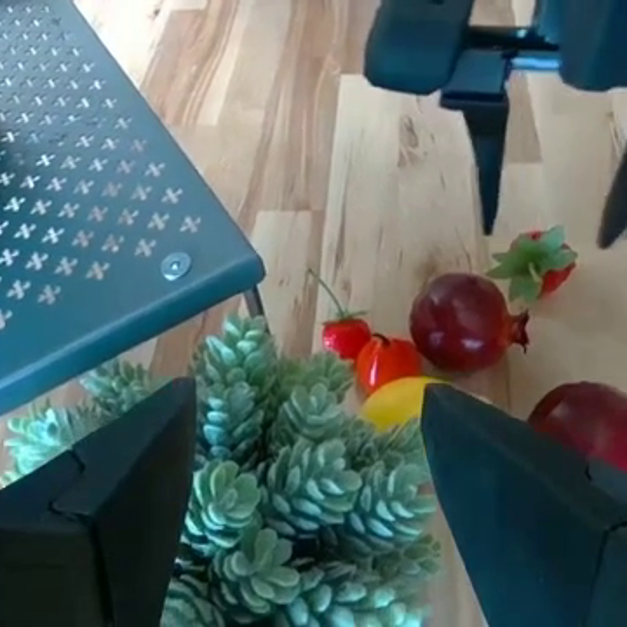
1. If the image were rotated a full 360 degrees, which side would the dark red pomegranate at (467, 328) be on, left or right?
right
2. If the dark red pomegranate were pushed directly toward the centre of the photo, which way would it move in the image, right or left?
left
